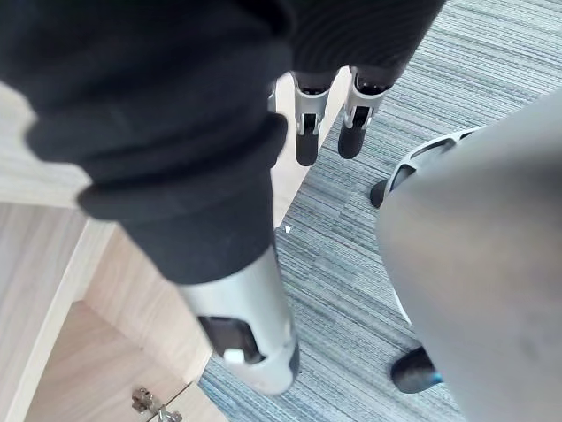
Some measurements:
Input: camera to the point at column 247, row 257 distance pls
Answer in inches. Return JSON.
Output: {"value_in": 2.5}
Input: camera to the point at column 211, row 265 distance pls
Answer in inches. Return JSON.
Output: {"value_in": 2.4}
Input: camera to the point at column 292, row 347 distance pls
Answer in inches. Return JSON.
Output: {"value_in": 3.3}
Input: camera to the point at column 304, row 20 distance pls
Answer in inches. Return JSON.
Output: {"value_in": 2.5}
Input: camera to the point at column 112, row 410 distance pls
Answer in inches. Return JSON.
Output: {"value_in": 17.4}
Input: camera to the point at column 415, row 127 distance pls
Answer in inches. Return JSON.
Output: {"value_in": 22.8}
